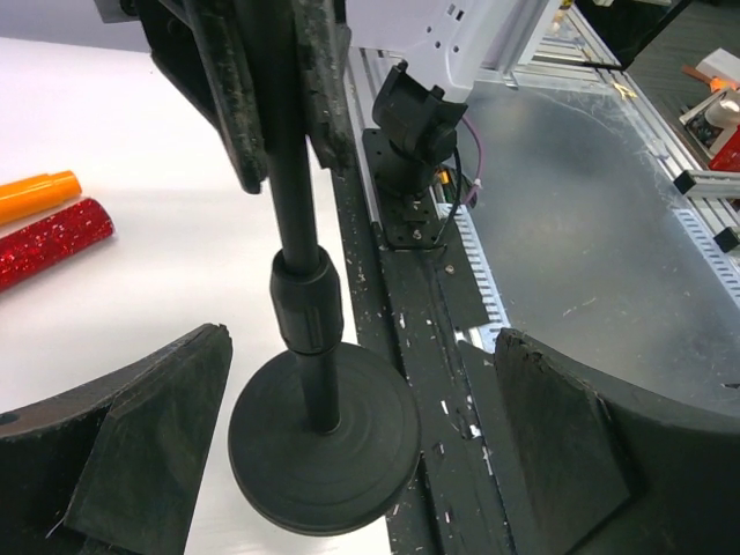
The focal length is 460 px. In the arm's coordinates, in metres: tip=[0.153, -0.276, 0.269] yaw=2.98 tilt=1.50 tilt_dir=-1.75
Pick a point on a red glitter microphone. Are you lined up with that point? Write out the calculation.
Red glitter microphone: at (31, 249)
Spot straight below the gripper: (323, 442)
Gap right in the image ≈ -0.249 m
Gap up in the image ≈ 0.175 m
Image right, in the arm's axes = (cos(yaw), sin(yaw)) = (cos(2.98), sin(2.98)) = (-0.987, 0.161)
Image up, in the arm's axes = (-sin(yaw), cos(yaw)) = (-0.161, -0.987)
Move = gap right × image right + gap up × image up = -0.249 × (-0.987, 0.161) + 0.175 × (-0.161, -0.987) = (0.218, -0.213) m
Goal = tip + move = (0.153, -0.276) + (0.218, -0.213) = (0.371, -0.489) m
Distance to move = √(0.218² + (-0.213)²) = 0.305 m
Lined up (within 0.02 m)? 0.305 ≥ 0.02, so no
